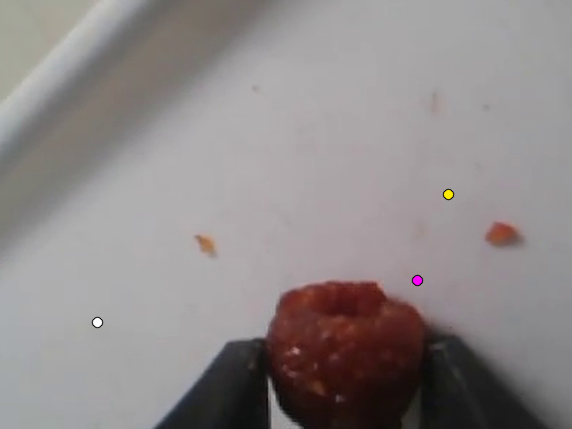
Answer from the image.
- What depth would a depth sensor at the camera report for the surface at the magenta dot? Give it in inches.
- 4.8 in
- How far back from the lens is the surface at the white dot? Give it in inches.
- 6.0 in
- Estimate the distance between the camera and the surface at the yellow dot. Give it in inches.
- 4.6 in
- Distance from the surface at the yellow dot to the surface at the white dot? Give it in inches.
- 3.2 in
